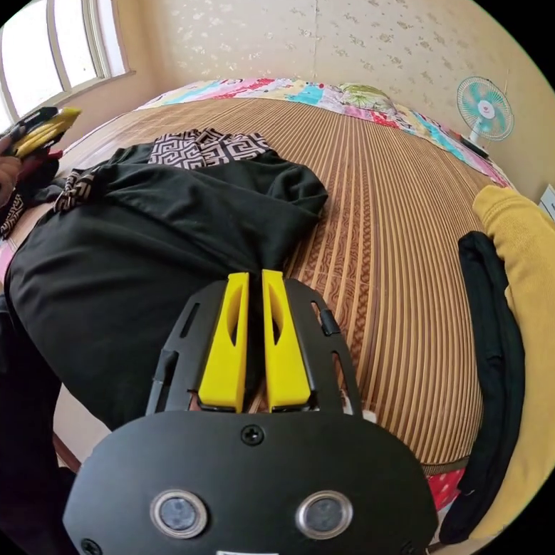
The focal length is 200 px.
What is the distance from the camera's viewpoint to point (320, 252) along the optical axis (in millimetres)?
227

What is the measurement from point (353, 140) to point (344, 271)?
45.1cm

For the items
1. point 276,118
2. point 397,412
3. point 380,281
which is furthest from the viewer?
point 276,118

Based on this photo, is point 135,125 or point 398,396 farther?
point 135,125

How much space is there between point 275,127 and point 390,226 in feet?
1.357

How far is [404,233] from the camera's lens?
25.9 cm

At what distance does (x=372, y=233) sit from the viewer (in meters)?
0.249

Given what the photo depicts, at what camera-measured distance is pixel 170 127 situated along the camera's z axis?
478 millimetres

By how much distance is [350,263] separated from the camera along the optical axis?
218 millimetres

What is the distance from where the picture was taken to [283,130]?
44.4 cm

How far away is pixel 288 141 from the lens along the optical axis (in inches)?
15.85

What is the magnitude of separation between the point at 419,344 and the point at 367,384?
76 millimetres

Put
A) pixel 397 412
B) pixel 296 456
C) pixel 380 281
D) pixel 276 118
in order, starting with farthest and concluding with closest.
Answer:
pixel 276 118
pixel 380 281
pixel 397 412
pixel 296 456

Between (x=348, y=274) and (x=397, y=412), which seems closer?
(x=397, y=412)

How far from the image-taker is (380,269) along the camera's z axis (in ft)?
0.713

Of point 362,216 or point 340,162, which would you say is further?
point 340,162

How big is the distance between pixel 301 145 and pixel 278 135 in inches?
3.07

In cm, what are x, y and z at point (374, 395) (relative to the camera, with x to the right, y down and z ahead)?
(8.6, 9.9, 14.4)

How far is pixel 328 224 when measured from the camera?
25.4 centimetres

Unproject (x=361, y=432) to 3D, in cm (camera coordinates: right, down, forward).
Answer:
(2.6, 4.4, 4.5)

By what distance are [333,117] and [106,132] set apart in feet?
3.309

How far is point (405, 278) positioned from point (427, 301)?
39 millimetres

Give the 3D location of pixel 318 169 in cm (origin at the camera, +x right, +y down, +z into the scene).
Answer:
(8.0, -19.6, 33.6)
